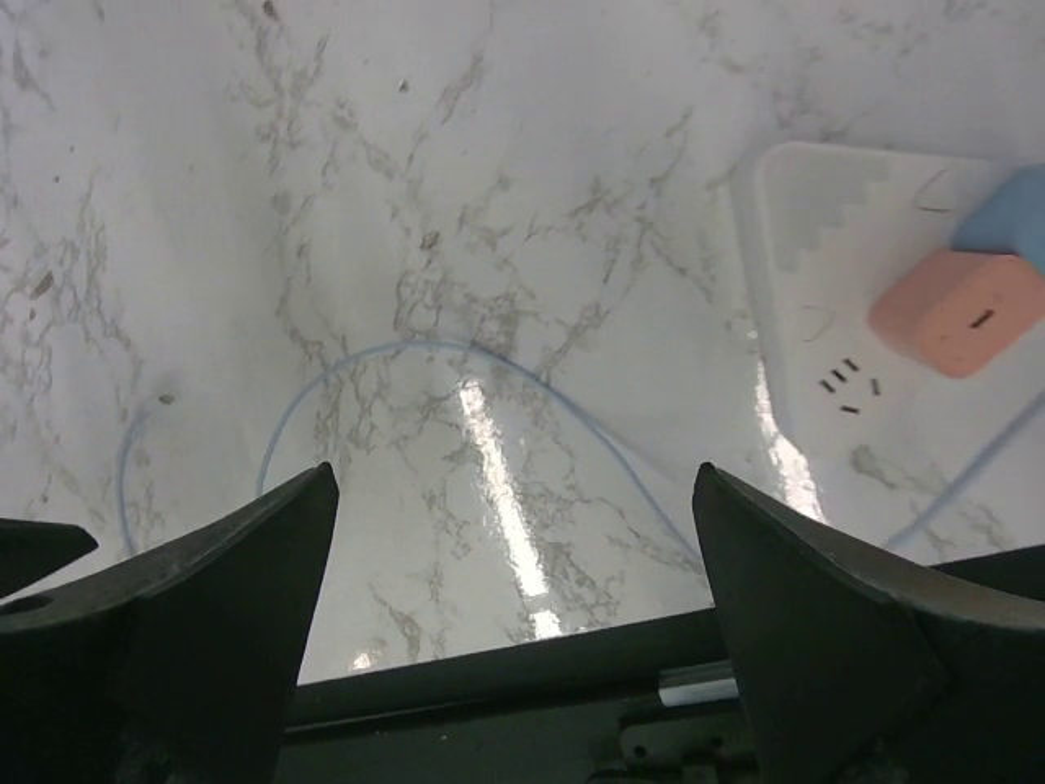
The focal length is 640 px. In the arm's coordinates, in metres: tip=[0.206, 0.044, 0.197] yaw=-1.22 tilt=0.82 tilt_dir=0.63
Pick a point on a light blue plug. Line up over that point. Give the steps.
Light blue plug: at (1006, 224)
Where the gripper would land: (616, 403)
Error right in the image ≈ 0.143 m
Error up in the image ≈ 0.071 m
Image right, in the arm's axes = (cos(yaw), sin(yaw)) = (cos(-1.22), sin(-1.22)) = (0.344, -0.939)
Image up, in the arm's axes = (-sin(yaw), cos(yaw)) = (0.939, 0.344)
Move = error right × image right + error up × image up = 0.143 × (0.344, -0.939) + 0.071 × (0.939, 0.344) = (0.116, -0.110) m
New position = tip + move = (0.206, 0.044) + (0.116, -0.110) = (0.322, -0.066) m
Length of the move = √(0.116² + (-0.110)²) = 0.160 m
Lined up before the move (within 0.02 m)? 0.160 ≥ 0.02, so no
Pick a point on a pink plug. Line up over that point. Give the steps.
Pink plug: at (964, 306)
Where the gripper would land: (616, 403)
Error right in the image ≈ 0.128 m
Error up in the image ≈ 0.044 m
Image right, in the arm's axes = (cos(yaw), sin(yaw)) = (cos(-1.22), sin(-1.22)) = (0.344, -0.939)
Image up, in the arm's axes = (-sin(yaw), cos(yaw)) = (0.939, 0.344)
Move = error right × image right + error up × image up = 0.128 × (0.344, -0.939) + 0.044 × (0.939, 0.344) = (0.085, -0.105) m
New position = tip + move = (0.206, 0.044) + (0.085, -0.105) = (0.291, -0.061) m
Length of the move = √(0.085² + (-0.105)²) = 0.135 m
Lined up before the move (within 0.02 m)? 0.135 ≥ 0.02, so no
